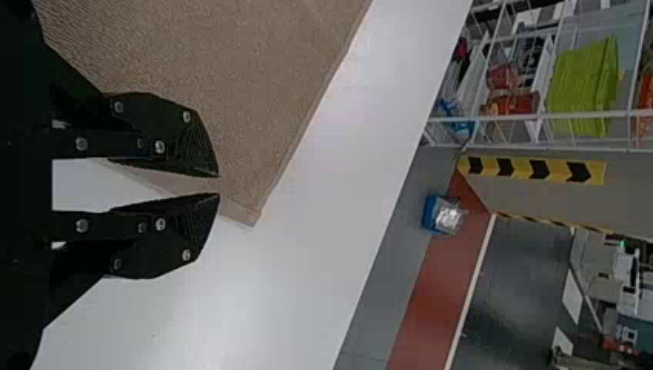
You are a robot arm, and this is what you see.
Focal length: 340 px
Q: I need the depth offset of the point at x=424, y=242 relative to the point at x=259, y=309, please. No need to be exact.
A: 179 cm
Q: Given 400 cm, is the point at x=572, y=310 nearer the camera than that?
A: no
Q: From the camera, how far is the point at x=455, y=174? No need to be exact.
A: 233 cm
